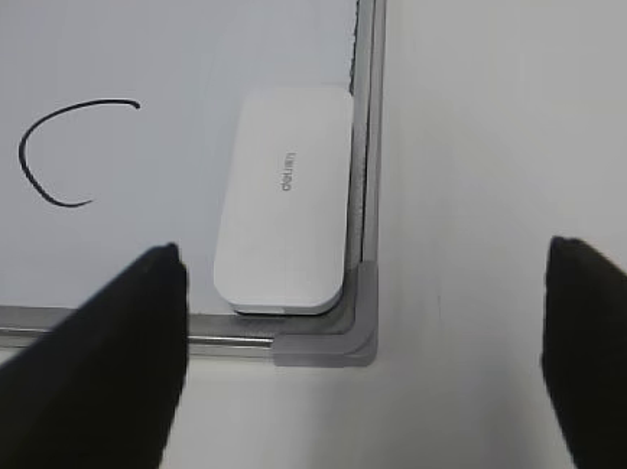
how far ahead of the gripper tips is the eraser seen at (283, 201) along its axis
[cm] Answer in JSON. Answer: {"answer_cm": 22.9}
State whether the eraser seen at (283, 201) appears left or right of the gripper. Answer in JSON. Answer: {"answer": "left"}
